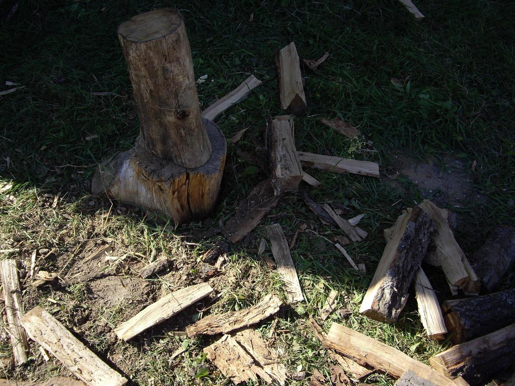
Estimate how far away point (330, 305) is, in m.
3.035
